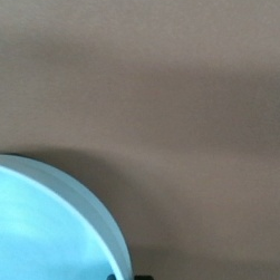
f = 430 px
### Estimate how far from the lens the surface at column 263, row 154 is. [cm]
Looks like 15.7 centimeters.

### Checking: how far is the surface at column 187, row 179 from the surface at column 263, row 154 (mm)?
Approximately 30 millimeters.

